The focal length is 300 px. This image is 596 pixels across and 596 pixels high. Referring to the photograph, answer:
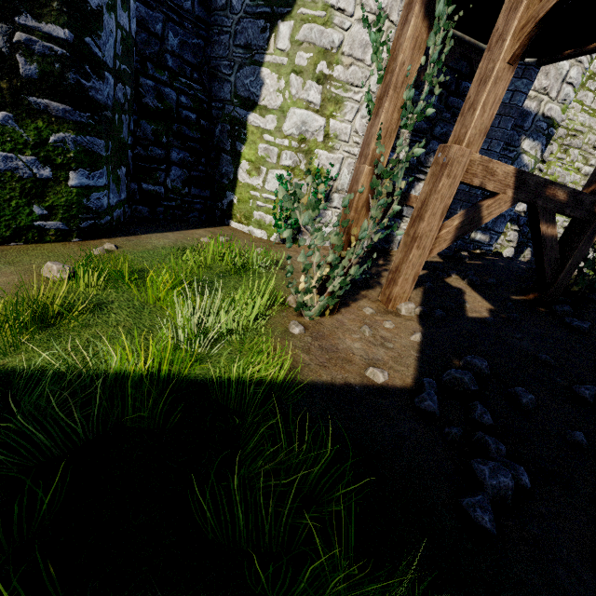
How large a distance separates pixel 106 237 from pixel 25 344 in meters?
3.01

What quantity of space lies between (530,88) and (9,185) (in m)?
9.77

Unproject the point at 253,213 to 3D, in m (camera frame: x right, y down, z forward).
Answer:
(-1.10, -2.10, 7.44)

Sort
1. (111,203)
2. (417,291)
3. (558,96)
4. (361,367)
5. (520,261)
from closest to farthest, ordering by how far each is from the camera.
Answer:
(361,367) < (111,203) < (417,291) < (558,96) < (520,261)

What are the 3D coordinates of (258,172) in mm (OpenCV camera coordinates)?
(-943, -2985, 7102)

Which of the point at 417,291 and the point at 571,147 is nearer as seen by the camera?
the point at 417,291

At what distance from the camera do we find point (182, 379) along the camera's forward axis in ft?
8.32

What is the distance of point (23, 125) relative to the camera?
355 cm

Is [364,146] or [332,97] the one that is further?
[332,97]

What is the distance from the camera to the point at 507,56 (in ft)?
12.2

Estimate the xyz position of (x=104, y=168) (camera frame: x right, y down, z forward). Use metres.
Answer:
(-3.04, -2.05, 4.69)

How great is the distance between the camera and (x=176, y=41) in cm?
642

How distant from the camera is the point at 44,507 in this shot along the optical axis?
1.42m

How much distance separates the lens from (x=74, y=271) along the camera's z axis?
3547 millimetres

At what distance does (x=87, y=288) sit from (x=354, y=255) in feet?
10.4

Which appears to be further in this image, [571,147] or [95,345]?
[571,147]

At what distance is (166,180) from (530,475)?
7784 millimetres

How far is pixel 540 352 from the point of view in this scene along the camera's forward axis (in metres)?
4.31

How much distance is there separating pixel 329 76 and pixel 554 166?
10485mm

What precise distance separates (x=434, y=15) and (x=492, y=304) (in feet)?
15.5

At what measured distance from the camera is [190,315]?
11.0 feet

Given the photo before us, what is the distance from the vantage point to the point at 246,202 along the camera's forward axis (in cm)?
748

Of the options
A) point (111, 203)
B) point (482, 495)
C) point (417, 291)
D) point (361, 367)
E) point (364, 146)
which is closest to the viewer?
point (482, 495)
